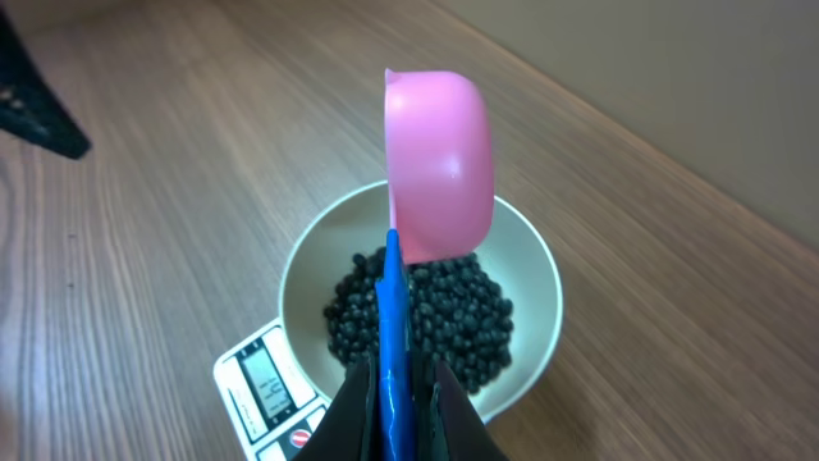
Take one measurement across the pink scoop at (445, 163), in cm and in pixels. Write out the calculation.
True size ≈ 3.0 cm
Edges: (388, 167), (490, 160)
Size in pixels = √((490 - 388)² + (167 - 160)²) = 102 px
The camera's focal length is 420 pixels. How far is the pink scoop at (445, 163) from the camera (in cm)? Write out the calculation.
Distance = focal length × true size / size in pixels = 420 × 3.0 / 102 = 12.4 cm
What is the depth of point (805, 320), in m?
0.324
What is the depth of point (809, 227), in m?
0.357
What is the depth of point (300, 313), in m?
0.265
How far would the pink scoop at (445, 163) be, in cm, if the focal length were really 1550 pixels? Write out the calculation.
Distance = focal length × true size / size in pixels = 1550 × 3.0 / 102 = 45.6 cm
